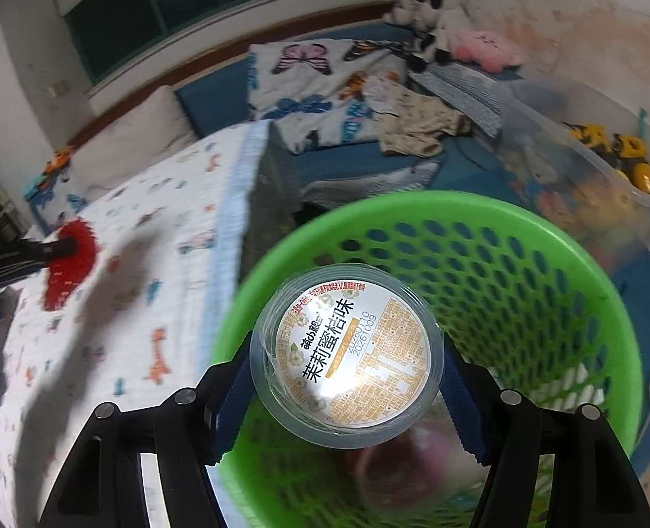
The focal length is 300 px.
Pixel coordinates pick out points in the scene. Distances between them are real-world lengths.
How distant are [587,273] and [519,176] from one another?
511 mm

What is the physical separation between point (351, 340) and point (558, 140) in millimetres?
525

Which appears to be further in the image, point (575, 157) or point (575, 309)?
point (575, 157)

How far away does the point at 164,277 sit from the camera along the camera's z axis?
261 millimetres

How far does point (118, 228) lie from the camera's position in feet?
1.207

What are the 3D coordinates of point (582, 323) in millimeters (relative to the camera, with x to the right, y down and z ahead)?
(186, 45, 154)

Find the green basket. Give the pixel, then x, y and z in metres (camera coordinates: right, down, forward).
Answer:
[588,287], at (0.183, 0.017, 0.148)

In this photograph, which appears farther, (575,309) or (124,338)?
(124,338)

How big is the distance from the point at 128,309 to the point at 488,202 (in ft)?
1.094

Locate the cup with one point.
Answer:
(350,354)

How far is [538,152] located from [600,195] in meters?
0.165

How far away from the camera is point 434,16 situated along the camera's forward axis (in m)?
0.729

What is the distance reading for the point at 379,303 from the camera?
10.6 cm

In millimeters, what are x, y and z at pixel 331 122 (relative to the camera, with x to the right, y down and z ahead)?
(15, -464, 907)

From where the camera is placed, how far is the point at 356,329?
10.2 cm

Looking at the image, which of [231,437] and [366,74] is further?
[366,74]

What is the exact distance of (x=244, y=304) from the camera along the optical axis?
18.4 cm

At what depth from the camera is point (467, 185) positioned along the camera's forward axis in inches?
25.80

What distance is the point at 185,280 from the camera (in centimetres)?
24.8
